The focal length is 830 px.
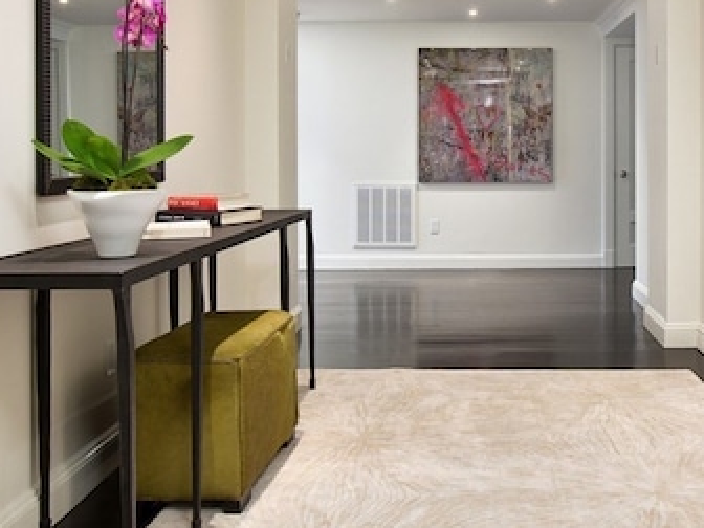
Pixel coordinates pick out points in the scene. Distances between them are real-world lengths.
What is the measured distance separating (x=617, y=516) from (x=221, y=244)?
143cm

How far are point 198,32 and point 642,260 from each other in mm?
3870

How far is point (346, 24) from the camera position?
7.92m

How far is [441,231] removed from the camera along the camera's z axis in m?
8.06

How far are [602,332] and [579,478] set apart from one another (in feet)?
8.22

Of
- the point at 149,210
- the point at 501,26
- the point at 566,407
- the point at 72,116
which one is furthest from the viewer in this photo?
the point at 501,26

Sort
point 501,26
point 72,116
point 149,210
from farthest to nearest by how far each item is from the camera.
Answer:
point 501,26 > point 72,116 > point 149,210

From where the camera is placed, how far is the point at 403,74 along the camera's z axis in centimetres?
792

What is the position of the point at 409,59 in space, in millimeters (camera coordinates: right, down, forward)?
(552, -1961, 7892)

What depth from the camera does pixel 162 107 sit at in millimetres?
3362

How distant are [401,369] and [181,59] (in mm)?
1836

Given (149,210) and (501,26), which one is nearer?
(149,210)

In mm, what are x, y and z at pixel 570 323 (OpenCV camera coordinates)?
(1437, 395, 5364)

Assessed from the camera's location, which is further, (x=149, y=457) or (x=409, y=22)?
(x=409, y=22)

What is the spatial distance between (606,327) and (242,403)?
3.27 meters

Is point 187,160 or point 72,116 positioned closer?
point 72,116

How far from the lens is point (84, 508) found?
9.21ft

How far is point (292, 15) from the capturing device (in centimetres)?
500

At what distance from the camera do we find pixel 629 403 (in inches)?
139

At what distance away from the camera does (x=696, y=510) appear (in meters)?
2.43

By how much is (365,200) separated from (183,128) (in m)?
4.47

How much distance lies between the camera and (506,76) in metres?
7.74

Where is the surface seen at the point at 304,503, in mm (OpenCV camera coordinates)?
(-136, 735, 2661)
